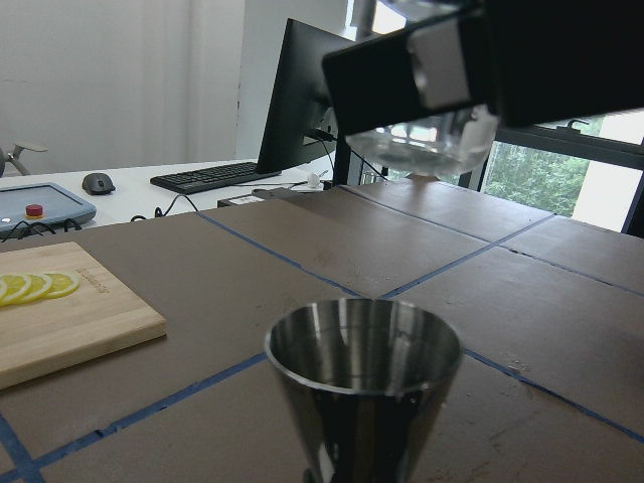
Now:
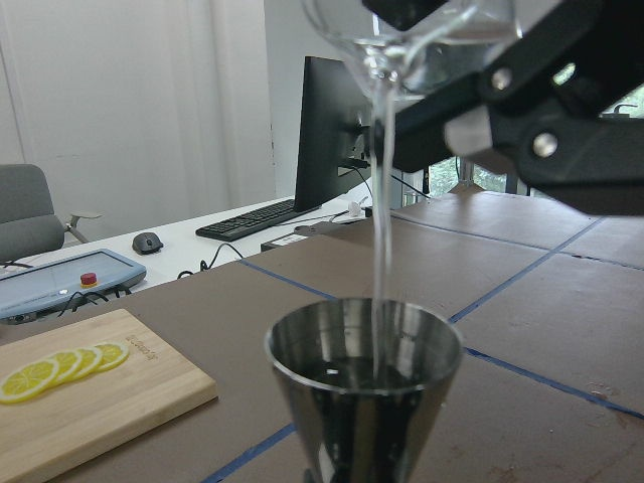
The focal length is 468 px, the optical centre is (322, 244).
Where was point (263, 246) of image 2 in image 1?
[219, 202]
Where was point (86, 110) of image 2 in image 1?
[43, 35]
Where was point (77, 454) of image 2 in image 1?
[23, 371]
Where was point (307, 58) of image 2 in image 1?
[289, 21]
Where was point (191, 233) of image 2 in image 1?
[145, 181]
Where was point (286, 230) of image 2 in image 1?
[244, 191]
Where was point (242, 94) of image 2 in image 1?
[213, 46]
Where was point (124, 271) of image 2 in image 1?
[72, 208]
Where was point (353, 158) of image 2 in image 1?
[320, 130]
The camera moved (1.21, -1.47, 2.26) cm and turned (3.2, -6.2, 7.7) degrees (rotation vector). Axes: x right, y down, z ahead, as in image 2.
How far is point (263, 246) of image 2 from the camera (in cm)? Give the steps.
Match in image 1: (219, 202)
Lens distortion: small
With the camera's turn undone = (219, 202) rotated by (-3.2, 6.2, -7.7) degrees = (268, 239)
Shift in y = 239 - 246 = -7 px, too small to triangulate
Estimated depth ≈ 103.2 cm
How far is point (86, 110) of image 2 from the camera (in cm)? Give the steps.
Match in image 1: (43, 35)
Lens distortion: small
With the camera's turn undone = (43, 35) rotated by (-3.2, 6.2, -7.7) degrees = (91, 109)
Shift in x = 91 - 86 = 5 px, too small to triangulate
Estimated depth ≈ 237.8 cm
